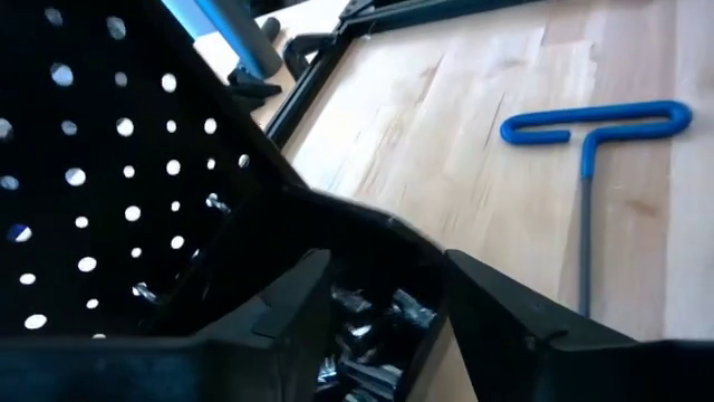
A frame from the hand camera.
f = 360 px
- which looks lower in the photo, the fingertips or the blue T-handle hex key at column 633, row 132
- The fingertips.
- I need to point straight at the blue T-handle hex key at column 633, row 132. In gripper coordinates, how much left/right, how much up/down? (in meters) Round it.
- Right: 0.16m, up: 0.02m.
